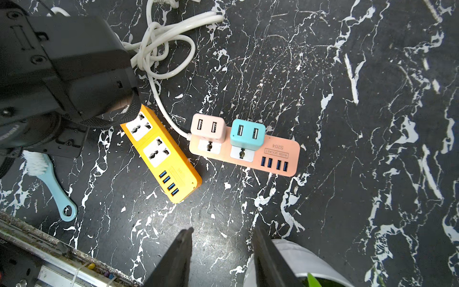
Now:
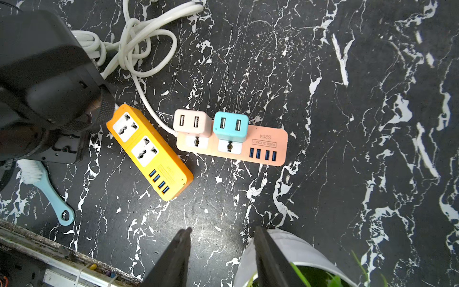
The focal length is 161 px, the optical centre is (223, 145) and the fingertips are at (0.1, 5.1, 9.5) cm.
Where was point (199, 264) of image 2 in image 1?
[202, 270]
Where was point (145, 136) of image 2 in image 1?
[158, 137]
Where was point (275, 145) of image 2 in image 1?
[287, 155]
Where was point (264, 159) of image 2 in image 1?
[275, 169]
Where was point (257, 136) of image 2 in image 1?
[269, 145]
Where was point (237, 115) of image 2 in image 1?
[254, 124]
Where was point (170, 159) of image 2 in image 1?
[182, 162]
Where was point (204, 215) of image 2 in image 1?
[211, 220]
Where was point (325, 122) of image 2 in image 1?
[335, 137]
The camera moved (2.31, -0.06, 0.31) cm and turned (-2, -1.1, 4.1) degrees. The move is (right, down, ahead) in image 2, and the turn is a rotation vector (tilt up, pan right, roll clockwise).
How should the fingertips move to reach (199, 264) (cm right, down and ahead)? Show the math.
Match in image 1: (202, 270)
Lens distortion: small
Without the rotation = (202, 270) rotated by (2, 1.1, -4.1) degrees = (214, 262)
Shift in x = 214 - 199 = 15 px
Pixels from centre = 214 - 223 = -9 px
Depth = (focal length × move right - pixels from centre × move ahead) / shift = (161 × 2.31 - (-9) × 0.31) / 15 = (371.91 - (-2.79)) / 15 = 374.7 / 15 = 25.0 cm
Right of the camera ≈ -3.7 cm
Down from the camera ≈ 17.3 cm
From the fingertips = (right, down, depth) - fingertips = (-3.7, 17.3, 25.0) - (0.1, 5.1, 9.5) = (-3.8, 12.2, 15.5) cm
Is that point where the fingertips would close? no
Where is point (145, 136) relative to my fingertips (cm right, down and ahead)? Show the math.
Match in image 1: (158, 137)
Lens distortion: small
Without the rotation = (158, 137) rotated by (2, 1.1, -4.1) degrees = (161, 136)
Shift in x = 161 - 145 = 16 px
Pixels from centre = 161 - 223 = -62 px
Depth = (focal length × move right - pixels from centre × move ahead) / shift = (161 × 2.31 - (-62) × 0.31) / 16 = (371.91 - (-19.22)) / 16 = 391.13 / 16 = 24.4 cm
Right of the camera = (x - centre x) × depth / focal length = (145 - 223) × 24.4 / 161 = -11.8 cm
Down from the camera = (y - centre y) × depth / focal length = (136 - 145) × 24.4 / 161 = -1.4 cm
From the fingertips = (right, down, depth) - fingertips = (-11.8, -1.4, 24.4) - (0.1, 5.1, 9.5) = (-11.9, -6.5, 14.9) cm
Is that point where the fingertips would close? no
